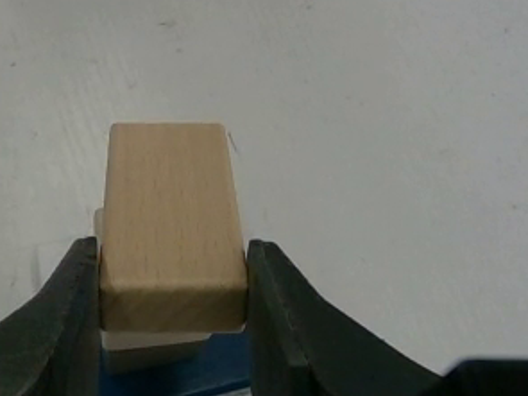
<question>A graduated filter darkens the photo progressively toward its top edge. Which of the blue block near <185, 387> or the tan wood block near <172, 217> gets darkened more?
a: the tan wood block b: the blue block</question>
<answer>a</answer>
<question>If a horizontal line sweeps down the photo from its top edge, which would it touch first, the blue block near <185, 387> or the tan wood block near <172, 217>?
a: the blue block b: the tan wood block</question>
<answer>b</answer>
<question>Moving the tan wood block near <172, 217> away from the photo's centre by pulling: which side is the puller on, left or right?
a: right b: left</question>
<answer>b</answer>
